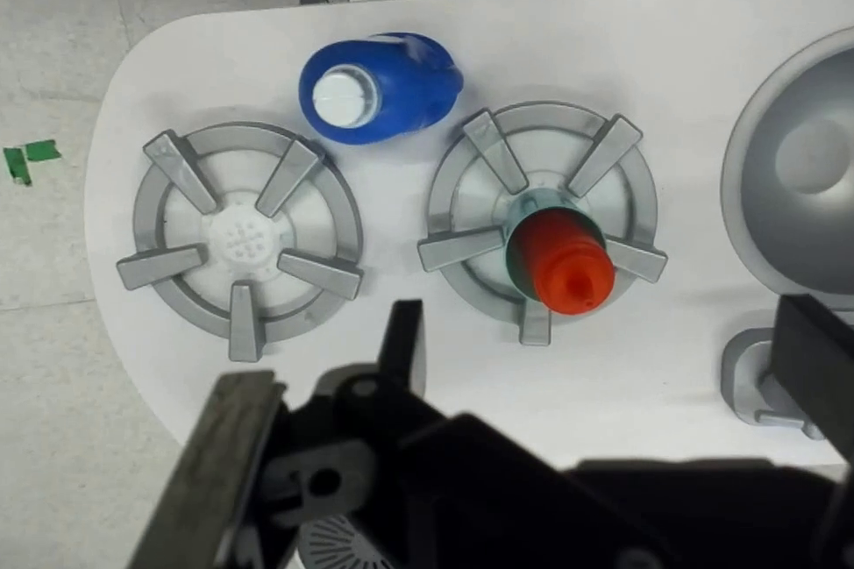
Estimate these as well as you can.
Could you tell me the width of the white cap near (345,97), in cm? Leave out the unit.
2.5
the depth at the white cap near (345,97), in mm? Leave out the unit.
235
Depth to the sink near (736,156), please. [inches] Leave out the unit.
14.4
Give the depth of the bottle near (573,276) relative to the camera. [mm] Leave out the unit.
265
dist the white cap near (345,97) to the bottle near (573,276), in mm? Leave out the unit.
114
